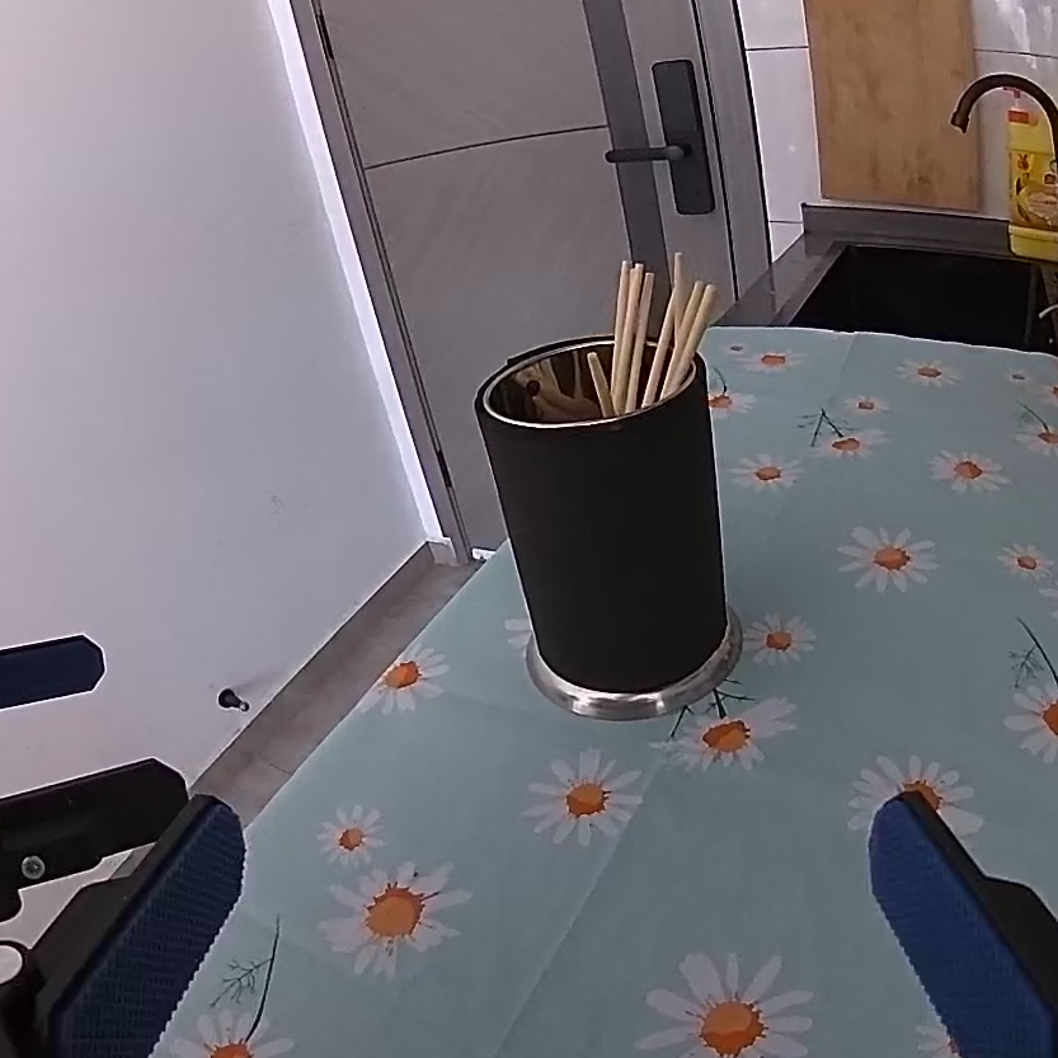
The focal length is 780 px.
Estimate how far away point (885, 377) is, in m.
0.656
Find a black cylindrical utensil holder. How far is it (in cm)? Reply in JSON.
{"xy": [612, 517], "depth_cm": 33.7}
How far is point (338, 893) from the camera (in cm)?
34.1
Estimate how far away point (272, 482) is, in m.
1.639
